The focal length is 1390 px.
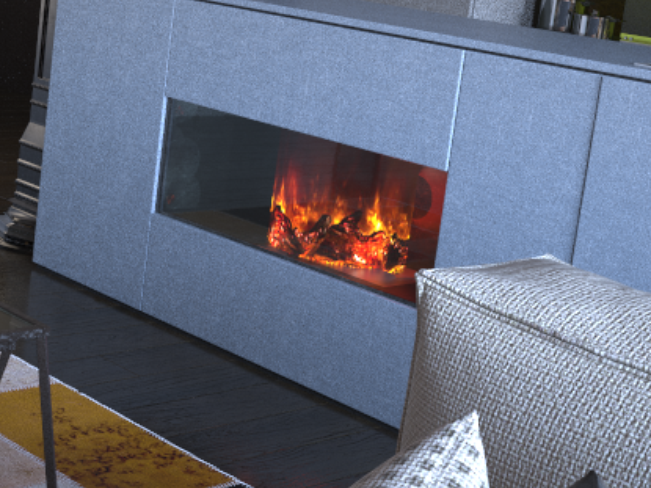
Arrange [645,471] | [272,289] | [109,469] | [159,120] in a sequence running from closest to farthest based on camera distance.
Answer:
[645,471] → [109,469] → [272,289] → [159,120]

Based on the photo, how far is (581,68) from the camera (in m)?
2.63

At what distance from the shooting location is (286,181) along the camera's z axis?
10.4 feet

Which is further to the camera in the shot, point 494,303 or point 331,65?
point 331,65

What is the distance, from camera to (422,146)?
288 cm

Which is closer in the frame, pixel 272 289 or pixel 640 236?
pixel 640 236

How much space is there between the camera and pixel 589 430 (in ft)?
4.81

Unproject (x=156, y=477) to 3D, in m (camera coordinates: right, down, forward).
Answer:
(-0.31, 0.43, 2.56)

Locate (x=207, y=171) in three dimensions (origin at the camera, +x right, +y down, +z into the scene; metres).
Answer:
(-0.28, -0.17, 3.35)

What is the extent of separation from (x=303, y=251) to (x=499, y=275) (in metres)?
1.50

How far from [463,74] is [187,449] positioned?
0.92m

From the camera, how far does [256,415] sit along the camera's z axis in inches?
117

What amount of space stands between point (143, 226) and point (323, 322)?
2.10ft

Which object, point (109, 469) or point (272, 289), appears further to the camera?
point (272, 289)

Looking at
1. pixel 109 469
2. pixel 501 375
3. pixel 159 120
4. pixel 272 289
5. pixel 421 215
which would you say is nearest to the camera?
pixel 501 375

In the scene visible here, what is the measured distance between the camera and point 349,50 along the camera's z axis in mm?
2994

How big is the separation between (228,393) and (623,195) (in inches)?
38.9

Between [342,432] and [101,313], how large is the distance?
2.79 ft

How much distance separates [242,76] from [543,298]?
173cm

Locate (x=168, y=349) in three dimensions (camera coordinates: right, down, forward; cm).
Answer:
(-37, 25, 332)

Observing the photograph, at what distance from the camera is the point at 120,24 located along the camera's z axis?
11.5 feet

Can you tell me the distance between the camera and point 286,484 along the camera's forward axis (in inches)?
104

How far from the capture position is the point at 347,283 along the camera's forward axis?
307 cm
